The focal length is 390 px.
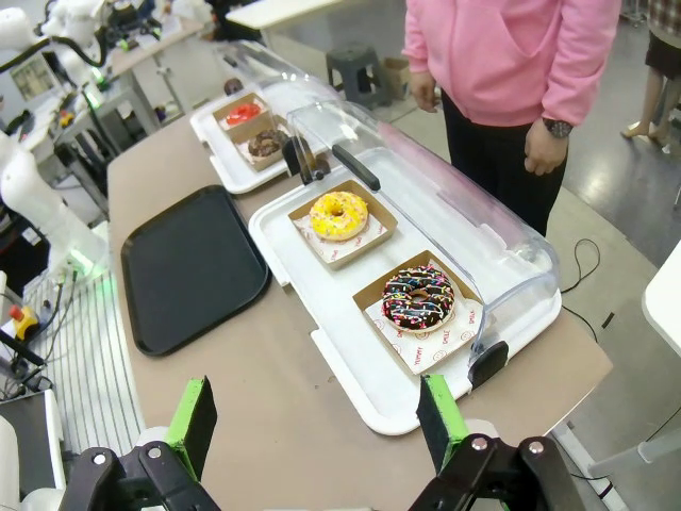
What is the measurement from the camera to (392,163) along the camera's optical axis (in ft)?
1.439

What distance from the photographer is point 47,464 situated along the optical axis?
21.27 inches

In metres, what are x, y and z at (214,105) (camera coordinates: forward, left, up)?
(1.015, 0.368, 0.456)

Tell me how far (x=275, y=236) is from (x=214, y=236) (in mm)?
136

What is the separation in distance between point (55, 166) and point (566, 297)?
3076 millimetres

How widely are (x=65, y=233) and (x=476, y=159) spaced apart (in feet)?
3.787

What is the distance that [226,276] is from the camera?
634mm

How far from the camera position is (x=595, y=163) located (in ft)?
5.775

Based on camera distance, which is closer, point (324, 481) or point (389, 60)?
point (324, 481)

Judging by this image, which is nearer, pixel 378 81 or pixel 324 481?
pixel 324 481

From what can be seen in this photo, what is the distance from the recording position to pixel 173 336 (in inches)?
22.90

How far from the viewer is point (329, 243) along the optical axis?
613 millimetres

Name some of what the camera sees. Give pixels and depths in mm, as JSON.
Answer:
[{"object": "red glazed donut", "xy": [243, 112], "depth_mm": 916}, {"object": "sprinkled donut", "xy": [420, 297], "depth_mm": 495}, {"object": "black tray", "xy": [193, 267], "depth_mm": 666}]

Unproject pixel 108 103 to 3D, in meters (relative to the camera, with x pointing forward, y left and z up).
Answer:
(1.796, 1.338, 0.914)

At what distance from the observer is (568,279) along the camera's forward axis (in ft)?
4.653

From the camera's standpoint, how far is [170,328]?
593mm

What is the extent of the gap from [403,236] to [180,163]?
63.3cm

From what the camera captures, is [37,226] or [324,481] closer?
[324,481]
